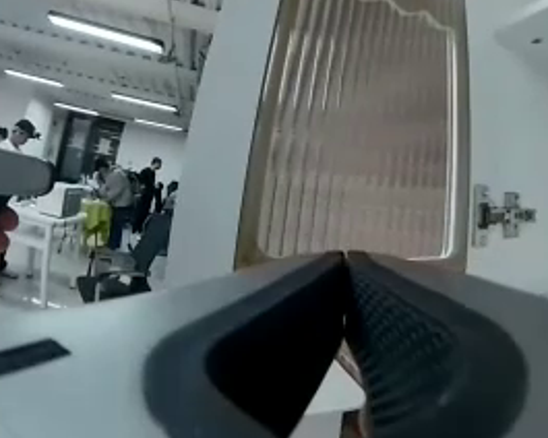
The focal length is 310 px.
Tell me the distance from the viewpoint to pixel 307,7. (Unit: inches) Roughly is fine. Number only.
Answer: 9
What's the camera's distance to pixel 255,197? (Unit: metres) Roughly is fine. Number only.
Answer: 0.23
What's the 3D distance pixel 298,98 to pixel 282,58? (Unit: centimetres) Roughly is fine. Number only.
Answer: 3
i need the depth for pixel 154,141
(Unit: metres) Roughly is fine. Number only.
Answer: 4.89
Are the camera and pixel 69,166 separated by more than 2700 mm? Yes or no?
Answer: yes
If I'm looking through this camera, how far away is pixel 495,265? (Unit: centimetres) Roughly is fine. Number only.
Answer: 28
